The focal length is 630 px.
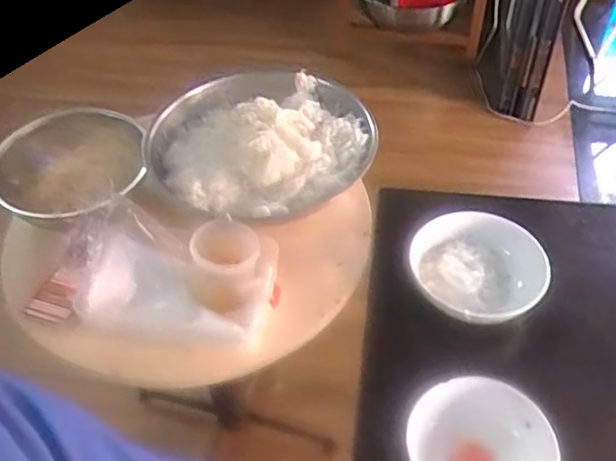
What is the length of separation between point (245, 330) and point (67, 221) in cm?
32.7

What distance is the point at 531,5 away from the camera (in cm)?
226.7

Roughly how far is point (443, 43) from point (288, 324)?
1773 millimetres

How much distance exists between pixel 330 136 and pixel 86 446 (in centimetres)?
76.6

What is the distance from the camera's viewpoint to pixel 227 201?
93.7 centimetres

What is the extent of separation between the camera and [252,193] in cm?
92.6

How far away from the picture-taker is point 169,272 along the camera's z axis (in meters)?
0.901

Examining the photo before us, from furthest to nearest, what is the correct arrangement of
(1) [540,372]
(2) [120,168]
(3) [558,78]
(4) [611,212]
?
(3) [558,78] > (1) [540,372] > (4) [611,212] > (2) [120,168]

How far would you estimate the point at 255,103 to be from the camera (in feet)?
3.374

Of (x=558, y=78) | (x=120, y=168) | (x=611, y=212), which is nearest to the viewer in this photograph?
(x=120, y=168)

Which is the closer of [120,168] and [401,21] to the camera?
[120,168]

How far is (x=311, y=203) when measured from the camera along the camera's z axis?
93.4 centimetres

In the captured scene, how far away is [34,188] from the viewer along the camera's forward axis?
1.004 meters

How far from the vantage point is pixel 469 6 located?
2352 millimetres

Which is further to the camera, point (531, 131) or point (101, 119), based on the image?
point (531, 131)

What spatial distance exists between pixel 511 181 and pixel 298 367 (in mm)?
1351

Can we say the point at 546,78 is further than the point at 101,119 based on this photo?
Yes

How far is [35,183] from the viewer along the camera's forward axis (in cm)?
100.2

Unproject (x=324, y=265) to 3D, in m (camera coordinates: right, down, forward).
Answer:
(0.026, 0.054, 0.973)

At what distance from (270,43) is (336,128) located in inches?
67.44

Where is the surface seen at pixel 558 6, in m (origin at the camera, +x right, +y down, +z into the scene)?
(0.830, -0.741, 2.079)

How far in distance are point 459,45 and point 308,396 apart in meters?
1.514

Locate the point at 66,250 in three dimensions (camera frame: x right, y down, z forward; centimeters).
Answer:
(-34.0, 2.9, 88.4)
